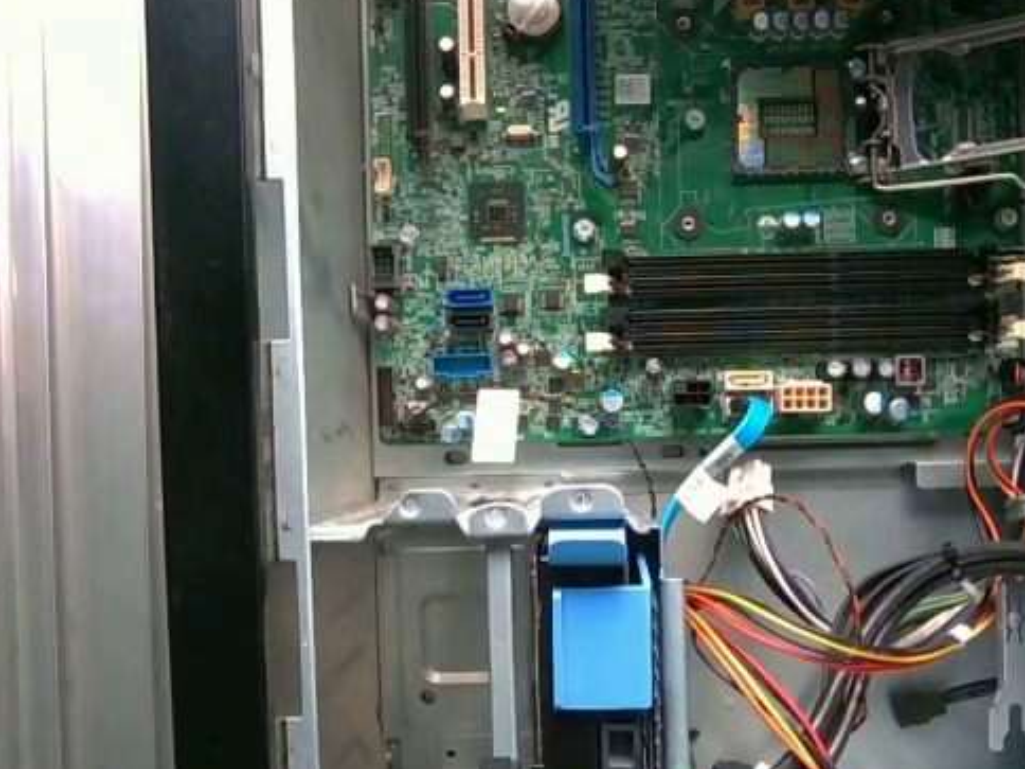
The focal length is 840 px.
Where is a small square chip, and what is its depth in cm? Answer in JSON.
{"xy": [498, 221], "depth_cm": 31.2}
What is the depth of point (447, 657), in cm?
33.4
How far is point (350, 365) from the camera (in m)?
0.29
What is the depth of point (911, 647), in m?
0.27
